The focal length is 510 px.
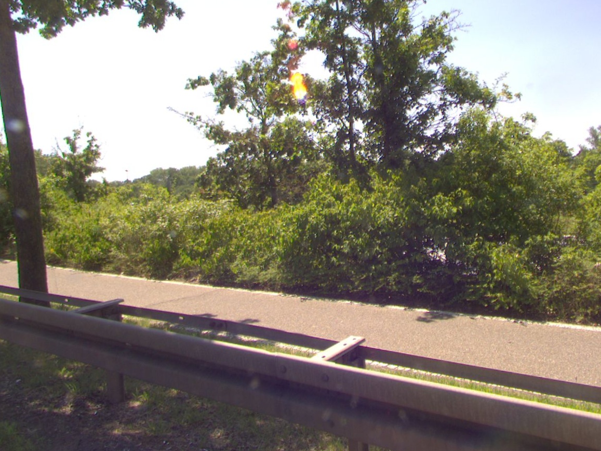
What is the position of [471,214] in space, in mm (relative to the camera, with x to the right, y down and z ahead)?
(2423, -144, 7068)

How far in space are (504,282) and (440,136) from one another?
4.24 meters

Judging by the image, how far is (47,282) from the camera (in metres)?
5.65

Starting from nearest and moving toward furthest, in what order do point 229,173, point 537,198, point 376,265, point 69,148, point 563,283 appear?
point 563,283, point 537,198, point 376,265, point 229,173, point 69,148

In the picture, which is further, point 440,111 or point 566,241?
point 440,111

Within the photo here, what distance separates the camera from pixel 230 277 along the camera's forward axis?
8.07m

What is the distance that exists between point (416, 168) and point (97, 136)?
16497 millimetres

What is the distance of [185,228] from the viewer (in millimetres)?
9708

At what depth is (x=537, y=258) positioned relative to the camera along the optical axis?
6.19 meters

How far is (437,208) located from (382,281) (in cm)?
112

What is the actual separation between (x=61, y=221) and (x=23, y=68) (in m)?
8.19

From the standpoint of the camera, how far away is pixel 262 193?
18.0 m

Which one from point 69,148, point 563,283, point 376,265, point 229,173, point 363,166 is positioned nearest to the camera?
point 563,283

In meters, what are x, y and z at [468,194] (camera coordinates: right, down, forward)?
(2.12, -0.38, 6.28)

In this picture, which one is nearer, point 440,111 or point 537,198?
point 537,198

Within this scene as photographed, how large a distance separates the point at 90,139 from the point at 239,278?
15.3 metres

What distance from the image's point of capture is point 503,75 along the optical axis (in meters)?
6.85

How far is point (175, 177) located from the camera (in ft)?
33.2

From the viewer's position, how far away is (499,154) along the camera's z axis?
6773 mm

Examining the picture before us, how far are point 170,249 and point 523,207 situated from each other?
19.3ft

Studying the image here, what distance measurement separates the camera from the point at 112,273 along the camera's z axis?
975 cm

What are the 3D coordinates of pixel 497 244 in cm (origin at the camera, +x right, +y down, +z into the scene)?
(253, 24, 640)

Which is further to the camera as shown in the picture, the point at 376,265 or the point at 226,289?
the point at 226,289
